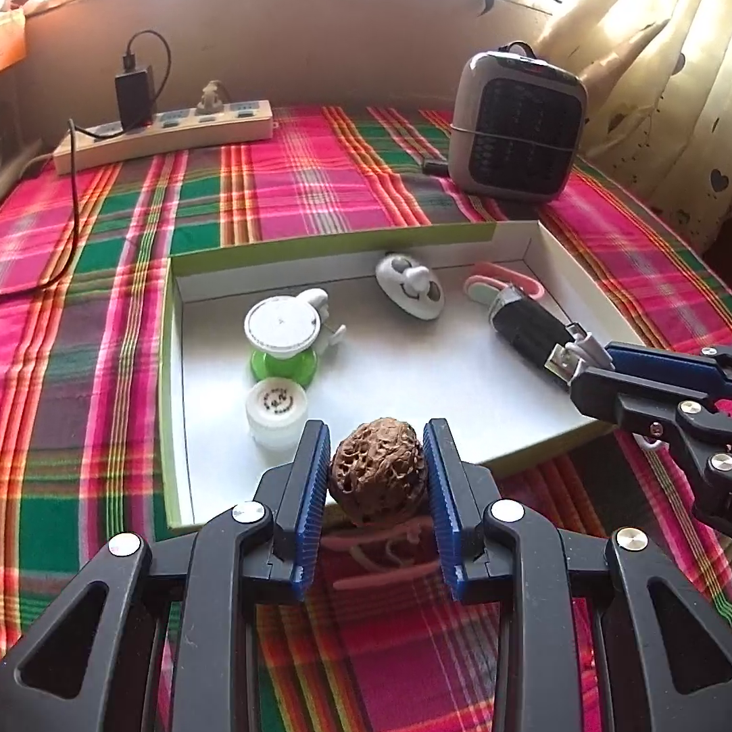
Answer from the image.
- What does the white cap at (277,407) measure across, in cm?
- roughly 2.5cm
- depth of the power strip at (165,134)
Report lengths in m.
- I'd estimate 0.362m.
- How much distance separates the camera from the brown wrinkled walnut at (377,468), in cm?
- I'd say 9.9cm.
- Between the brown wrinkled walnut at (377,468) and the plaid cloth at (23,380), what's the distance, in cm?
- 21.4cm
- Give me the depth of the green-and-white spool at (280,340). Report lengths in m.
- It's about 0.176m away.
